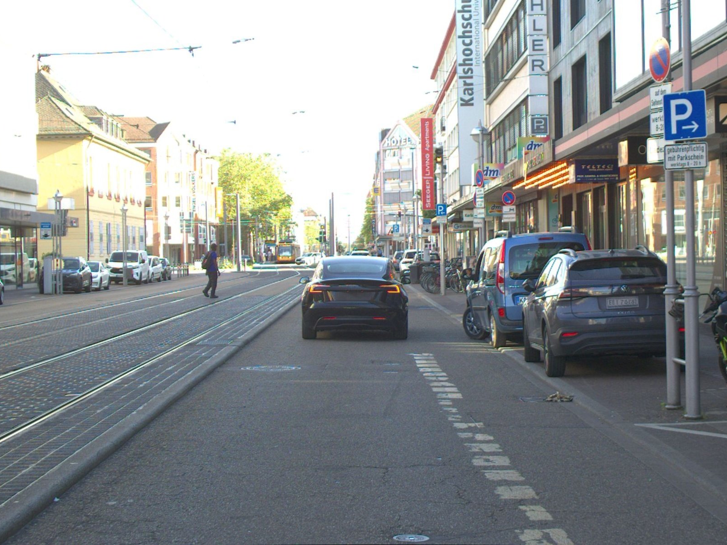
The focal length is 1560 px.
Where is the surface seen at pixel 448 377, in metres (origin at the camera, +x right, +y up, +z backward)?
(1.07, -1.30, -19.50)

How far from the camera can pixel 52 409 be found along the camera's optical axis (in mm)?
14776

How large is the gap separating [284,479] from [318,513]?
140cm

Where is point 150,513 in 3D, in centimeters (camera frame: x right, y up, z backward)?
(-126, -142, -921)

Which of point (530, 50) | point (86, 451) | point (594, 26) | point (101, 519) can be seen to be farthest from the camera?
point (530, 50)

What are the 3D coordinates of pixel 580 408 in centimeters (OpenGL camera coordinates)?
(220, -137, -1580)

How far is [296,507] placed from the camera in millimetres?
9402

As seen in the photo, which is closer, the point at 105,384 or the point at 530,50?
the point at 105,384

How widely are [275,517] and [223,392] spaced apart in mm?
8143

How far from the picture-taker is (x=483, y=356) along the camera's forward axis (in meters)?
23.6

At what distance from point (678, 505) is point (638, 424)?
425 centimetres

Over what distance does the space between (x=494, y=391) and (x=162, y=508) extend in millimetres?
8562

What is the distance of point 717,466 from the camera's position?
11.1 metres

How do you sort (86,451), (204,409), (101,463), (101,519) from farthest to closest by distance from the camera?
(204,409) > (86,451) > (101,463) > (101,519)

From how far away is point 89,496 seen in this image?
983 cm

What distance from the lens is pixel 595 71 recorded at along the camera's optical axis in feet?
144

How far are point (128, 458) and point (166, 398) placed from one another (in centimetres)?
403

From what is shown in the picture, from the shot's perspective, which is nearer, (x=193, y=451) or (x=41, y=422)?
(x=193, y=451)

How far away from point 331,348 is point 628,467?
47.1 ft

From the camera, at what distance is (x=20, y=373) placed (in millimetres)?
19474

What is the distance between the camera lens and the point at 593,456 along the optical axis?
11.8m

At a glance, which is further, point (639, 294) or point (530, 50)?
point (530, 50)

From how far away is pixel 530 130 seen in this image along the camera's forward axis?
61436 mm
